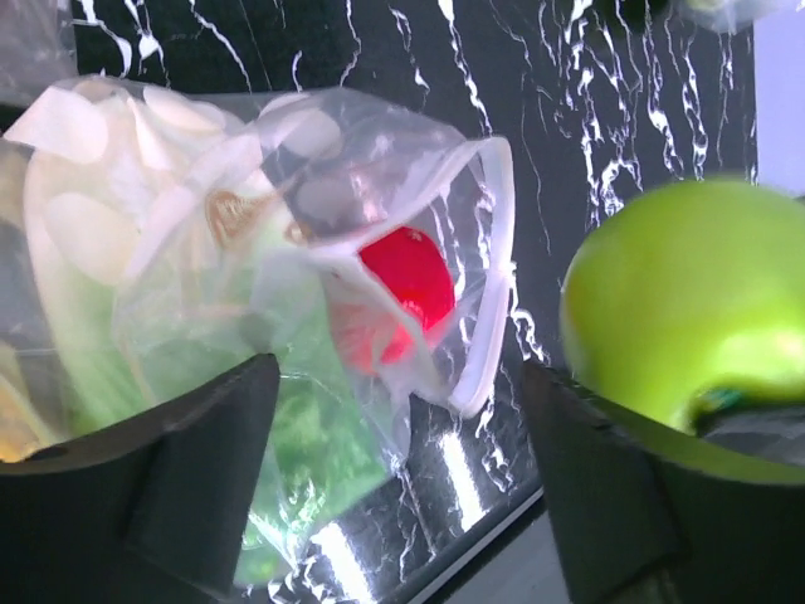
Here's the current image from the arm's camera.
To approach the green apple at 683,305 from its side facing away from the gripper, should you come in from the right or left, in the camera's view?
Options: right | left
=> right
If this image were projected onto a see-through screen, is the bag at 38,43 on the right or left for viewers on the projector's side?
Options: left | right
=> left
